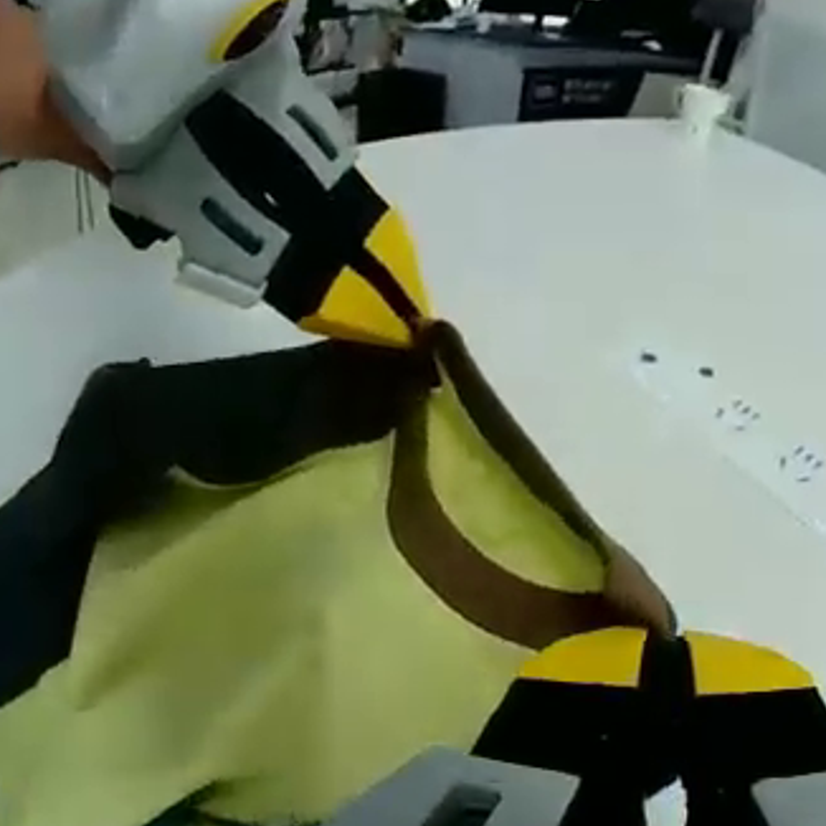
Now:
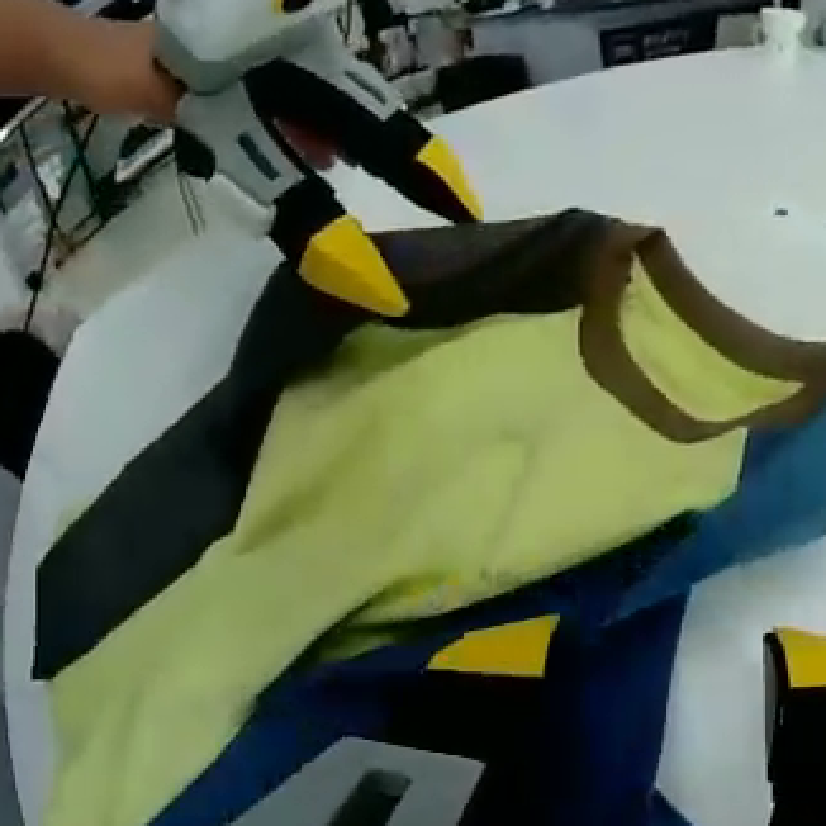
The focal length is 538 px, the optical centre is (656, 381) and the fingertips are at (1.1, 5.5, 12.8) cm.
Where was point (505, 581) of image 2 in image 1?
[322, 795]
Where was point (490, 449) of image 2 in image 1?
[307, 635]
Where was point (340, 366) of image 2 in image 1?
[159, 511]
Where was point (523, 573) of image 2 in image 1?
[337, 788]
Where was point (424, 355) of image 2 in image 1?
[242, 508]
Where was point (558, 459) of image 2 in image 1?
[371, 658]
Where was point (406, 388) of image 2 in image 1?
[224, 549]
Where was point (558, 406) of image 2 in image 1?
[373, 591]
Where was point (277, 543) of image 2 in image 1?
[105, 696]
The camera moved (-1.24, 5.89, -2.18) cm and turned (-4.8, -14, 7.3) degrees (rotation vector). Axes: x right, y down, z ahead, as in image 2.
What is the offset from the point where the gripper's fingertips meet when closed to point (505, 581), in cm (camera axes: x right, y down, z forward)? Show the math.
In image 1: (322, 795)
Lens distortion: too large to triangulate
Depth ≈ 13.4 cm
Right of the camera ≈ -4.1 cm
Down from the camera ≈ 5.4 cm
From the fingertips = (right, down, depth) - fingertips = (-4.1, 5.4, 13.4) - (1.1, 5.5, 12.8) = (-5.2, -0.1, 0.6) cm
If I closed now, would that point be between the fingertips? no
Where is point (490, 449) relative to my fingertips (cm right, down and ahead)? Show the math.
In image 1: (307, 635)
Lens distortion: too large to triangulate
Depth ≈ 17.2 cm
Right of the camera ≈ -5.5 cm
Down from the camera ≈ 2.3 cm
From the fingertips = (right, down, depth) - fingertips = (-5.5, 2.3, 17.2) - (1.1, 5.5, 12.8) = (-6.6, -3.2, 4.4) cm
If I closed now, would that point be between the fingertips? no
